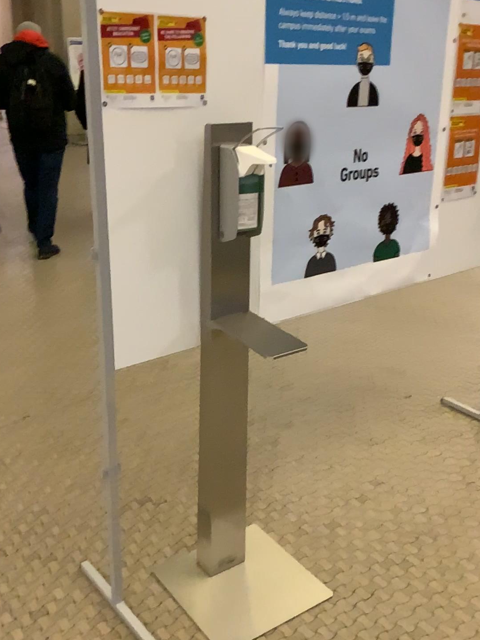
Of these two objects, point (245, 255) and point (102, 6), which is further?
point (245, 255)

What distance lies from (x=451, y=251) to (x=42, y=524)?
1.75 metres

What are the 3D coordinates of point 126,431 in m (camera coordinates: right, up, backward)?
(-0.48, -0.47, -2.99)

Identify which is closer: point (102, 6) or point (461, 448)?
point (102, 6)

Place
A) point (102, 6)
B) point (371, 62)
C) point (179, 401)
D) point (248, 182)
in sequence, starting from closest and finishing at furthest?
point (102, 6), point (248, 182), point (371, 62), point (179, 401)

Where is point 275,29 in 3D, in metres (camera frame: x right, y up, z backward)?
(0.09, 0.77, -1.83)

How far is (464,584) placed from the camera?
2155mm

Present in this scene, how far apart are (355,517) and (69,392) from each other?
4.98 ft

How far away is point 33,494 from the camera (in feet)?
8.35

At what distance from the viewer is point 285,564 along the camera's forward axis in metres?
2.22

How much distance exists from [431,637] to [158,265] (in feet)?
4.11

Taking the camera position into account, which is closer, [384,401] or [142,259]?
[142,259]

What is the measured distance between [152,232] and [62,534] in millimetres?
1136

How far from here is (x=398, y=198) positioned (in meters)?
2.35

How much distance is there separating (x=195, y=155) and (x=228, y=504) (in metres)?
1.03

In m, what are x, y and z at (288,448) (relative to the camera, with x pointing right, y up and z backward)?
(0.20, -0.52, -2.89)

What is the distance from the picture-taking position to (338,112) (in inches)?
81.4

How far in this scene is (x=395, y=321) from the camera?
421 cm

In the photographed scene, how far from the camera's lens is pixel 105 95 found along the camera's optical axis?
1575mm

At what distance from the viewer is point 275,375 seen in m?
3.51

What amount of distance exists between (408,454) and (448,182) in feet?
3.56

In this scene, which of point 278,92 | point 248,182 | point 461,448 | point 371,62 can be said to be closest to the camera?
point 248,182

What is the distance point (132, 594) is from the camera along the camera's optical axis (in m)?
2.10
